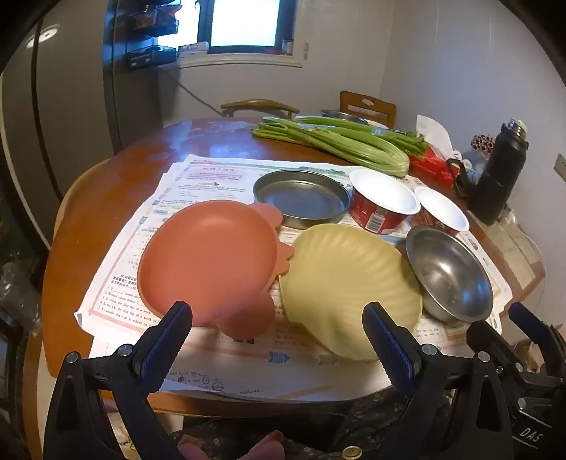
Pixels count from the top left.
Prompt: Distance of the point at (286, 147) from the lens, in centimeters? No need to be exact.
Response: Maybe 48 centimeters.

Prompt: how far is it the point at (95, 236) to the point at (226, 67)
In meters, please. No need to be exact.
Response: 1.34 meters

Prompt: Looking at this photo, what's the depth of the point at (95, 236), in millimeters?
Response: 223 millimeters from the camera.

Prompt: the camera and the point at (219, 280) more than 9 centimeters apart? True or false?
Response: true

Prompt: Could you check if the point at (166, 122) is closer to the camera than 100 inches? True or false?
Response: true

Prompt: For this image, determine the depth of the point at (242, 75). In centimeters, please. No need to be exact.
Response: Around 107 centimeters.

